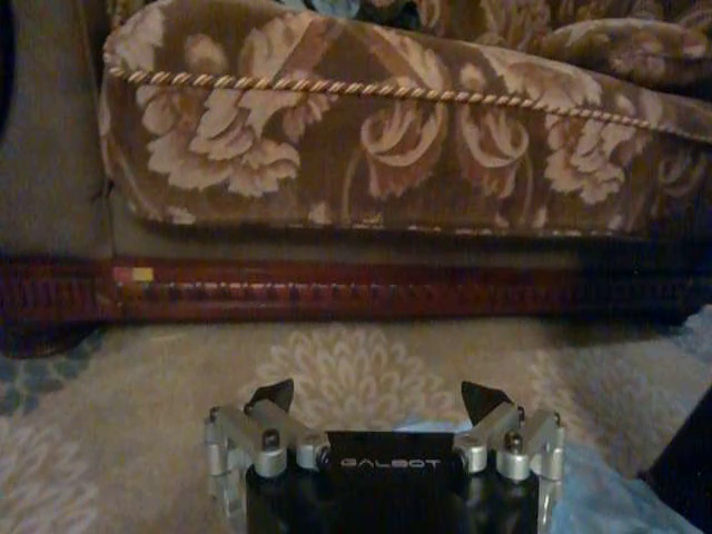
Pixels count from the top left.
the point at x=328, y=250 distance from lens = 0.676 m
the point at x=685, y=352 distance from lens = 1.043 m
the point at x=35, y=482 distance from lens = 0.501 m
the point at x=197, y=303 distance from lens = 0.641 m
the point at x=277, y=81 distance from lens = 0.470 m
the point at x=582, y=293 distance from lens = 0.903 m
